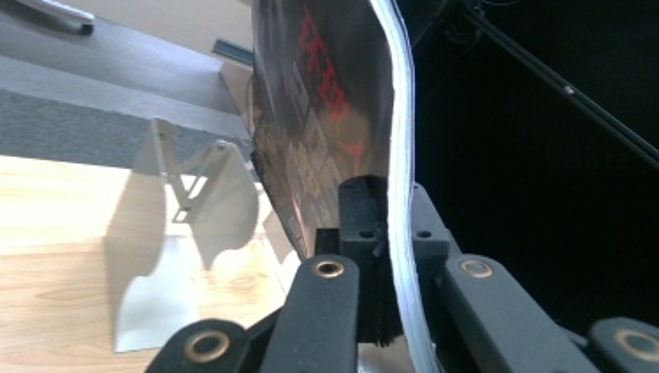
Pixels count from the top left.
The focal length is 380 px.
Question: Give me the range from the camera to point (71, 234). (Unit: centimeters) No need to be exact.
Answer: 41

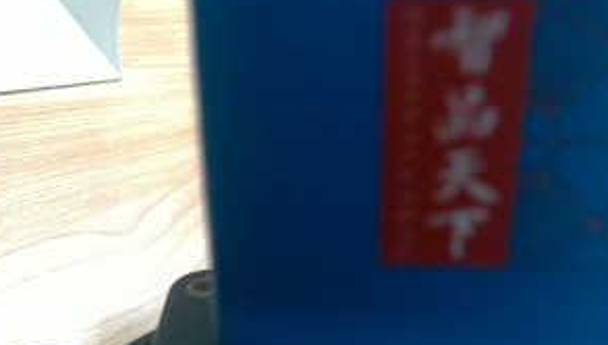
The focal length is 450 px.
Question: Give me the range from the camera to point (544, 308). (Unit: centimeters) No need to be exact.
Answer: 5

